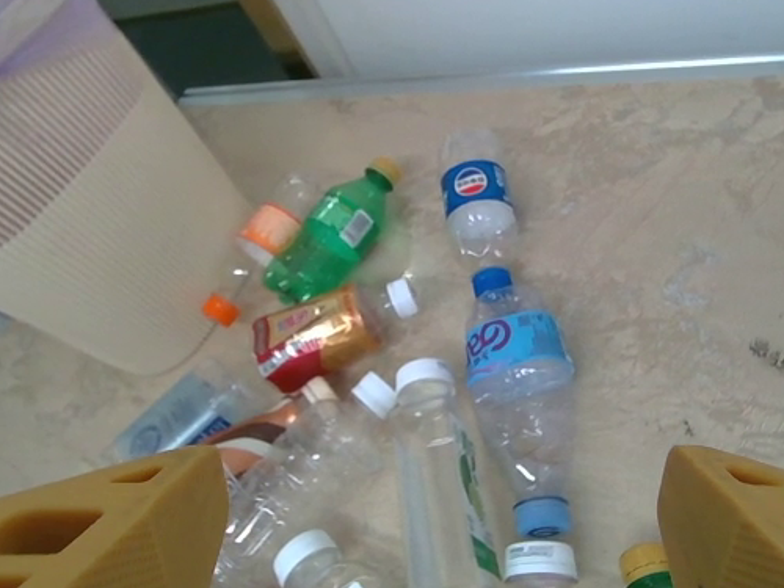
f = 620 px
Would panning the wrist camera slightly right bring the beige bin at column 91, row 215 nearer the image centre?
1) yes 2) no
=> 2) no
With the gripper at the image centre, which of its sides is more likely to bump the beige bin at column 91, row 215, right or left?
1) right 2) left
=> 2) left
